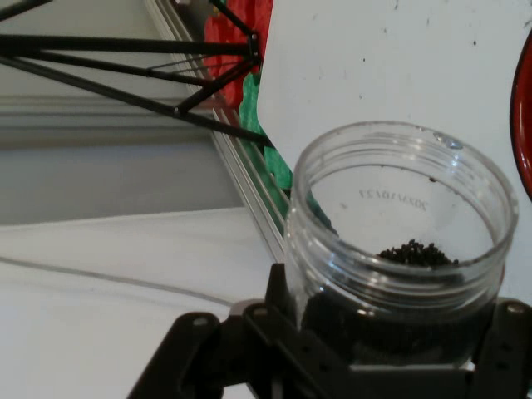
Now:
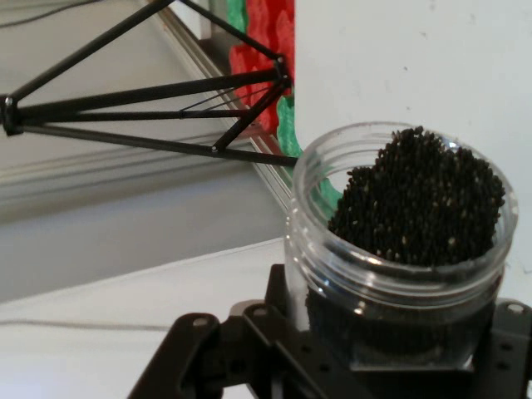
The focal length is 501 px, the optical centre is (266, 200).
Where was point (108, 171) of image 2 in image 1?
[65, 116]
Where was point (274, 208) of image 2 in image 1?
[225, 179]
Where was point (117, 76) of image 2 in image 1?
[87, 24]
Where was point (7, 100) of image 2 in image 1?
out of view
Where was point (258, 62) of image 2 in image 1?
[231, 36]
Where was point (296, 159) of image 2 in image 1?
[253, 134]
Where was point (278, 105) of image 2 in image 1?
[245, 81]
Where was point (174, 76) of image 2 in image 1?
[145, 35]
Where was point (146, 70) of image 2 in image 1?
[118, 23]
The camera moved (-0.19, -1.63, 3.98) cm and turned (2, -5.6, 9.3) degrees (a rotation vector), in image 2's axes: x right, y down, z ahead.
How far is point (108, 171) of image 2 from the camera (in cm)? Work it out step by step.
Match in image 1: (65, 116)
Lens distortion: small
Corrected for the turn = (65, 116) rotated by (-2, 5.6, -9.3) degrees = (111, 165)
Parallax in y = 165 - 171 = -6 px, too small to triangulate
Estimated depth ≈ 104.2 cm
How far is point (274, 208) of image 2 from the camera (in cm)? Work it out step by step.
Match in image 1: (225, 179)
Lens distortion: small
Corrected for the turn = (225, 179) rotated by (-2, 5.6, -9.3) degrees = (272, 199)
Parallax in y = 199 - 208 = -9 px, too small to triangulate
Estimated depth ≈ 100.4 cm
